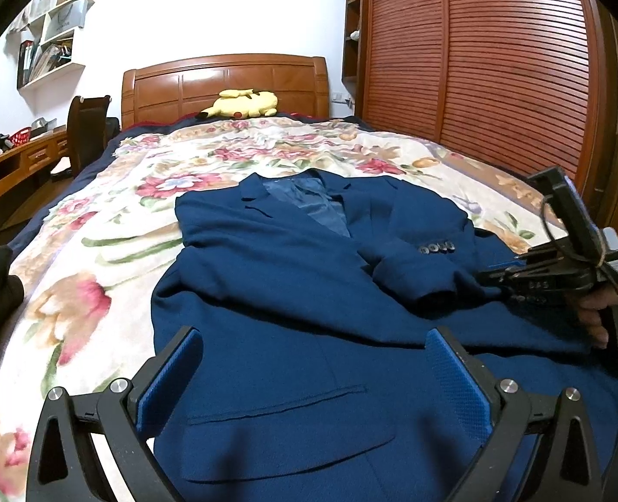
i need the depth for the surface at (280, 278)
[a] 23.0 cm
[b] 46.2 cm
[a]
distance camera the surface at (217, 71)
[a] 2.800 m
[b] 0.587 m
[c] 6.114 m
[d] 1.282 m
[d]
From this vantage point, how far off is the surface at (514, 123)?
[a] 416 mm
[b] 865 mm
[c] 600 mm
[c]
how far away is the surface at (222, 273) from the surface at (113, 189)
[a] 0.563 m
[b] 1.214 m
[a]
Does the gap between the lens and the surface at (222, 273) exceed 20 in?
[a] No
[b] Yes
[a]
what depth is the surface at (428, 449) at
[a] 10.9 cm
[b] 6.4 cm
[a]
